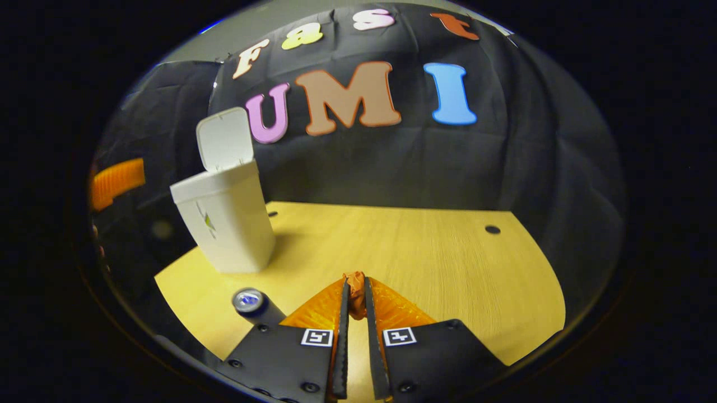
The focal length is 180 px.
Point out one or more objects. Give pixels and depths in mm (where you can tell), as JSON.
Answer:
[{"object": "white bin", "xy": [224, 224], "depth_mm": 307}, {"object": "orange crumpled paper", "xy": [355, 279], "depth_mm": 143}, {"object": "dark blue pop can", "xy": [250, 301]}, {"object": "wooden desktop", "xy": [425, 252], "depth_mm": 418}]

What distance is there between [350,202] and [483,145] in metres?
0.574

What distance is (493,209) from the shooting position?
563 mm

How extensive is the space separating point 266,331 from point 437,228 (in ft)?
1.785

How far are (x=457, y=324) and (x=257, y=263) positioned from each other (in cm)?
42.9

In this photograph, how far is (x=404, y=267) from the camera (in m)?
0.378

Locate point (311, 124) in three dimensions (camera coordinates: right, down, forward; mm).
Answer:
(-157, -414, 615)

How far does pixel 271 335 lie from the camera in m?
0.062

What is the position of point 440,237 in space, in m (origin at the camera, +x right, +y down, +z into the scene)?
(0.245, 0.056, 0.470)

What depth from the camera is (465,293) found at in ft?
0.903

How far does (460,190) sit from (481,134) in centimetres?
24.8

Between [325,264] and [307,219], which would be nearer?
[325,264]

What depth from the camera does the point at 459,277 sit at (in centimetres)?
32.0

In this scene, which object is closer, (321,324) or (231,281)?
(321,324)

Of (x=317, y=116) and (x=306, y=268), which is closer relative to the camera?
(x=306, y=268)

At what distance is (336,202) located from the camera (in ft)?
2.515

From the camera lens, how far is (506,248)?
360 millimetres

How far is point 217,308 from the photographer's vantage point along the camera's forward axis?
0.270m
